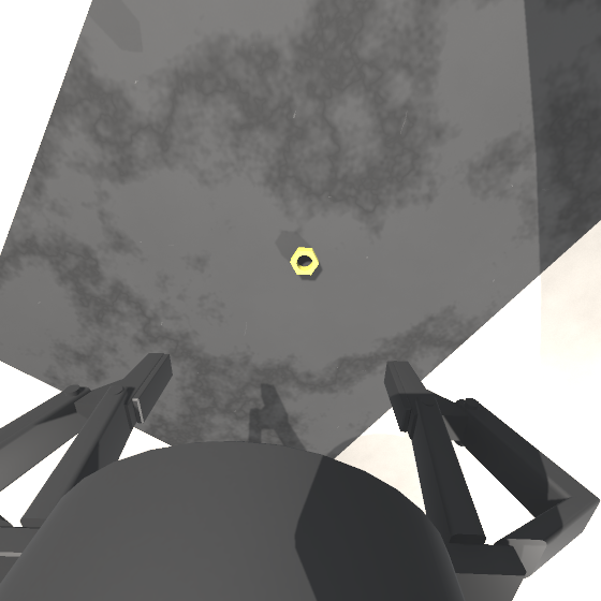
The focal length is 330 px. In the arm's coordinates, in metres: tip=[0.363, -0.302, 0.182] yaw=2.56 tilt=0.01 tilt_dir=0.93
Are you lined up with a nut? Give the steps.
Nut: pixel (304, 268)
Spot straight below the gripper: (289, 284)
Error right in the image: about 0.011 m
Error up in the image: about 0.013 m
Image right, in the arm's axes = (cos(yaw), sin(yaw)) = (cos(2.56), sin(2.56)) = (-0.836, 0.549)
Image up, in the arm's axes = (-sin(yaw), cos(yaw)) = (-0.549, -0.836)
Move = error right * image right + error up * image up = 0.011 * (-0.836, 0.549) + 0.013 * (-0.549, -0.836) = (-0.016, -0.005) m
Goal = tip + move = (0.363, -0.302) + (-0.016, -0.005) = (0.347, -0.307) m
Length of the move = sqrt((-0.016)^2 + (-0.005)^2) = 0.017 m
Lined up (within 0.02 m)? 0.017 < 0.02, so yes
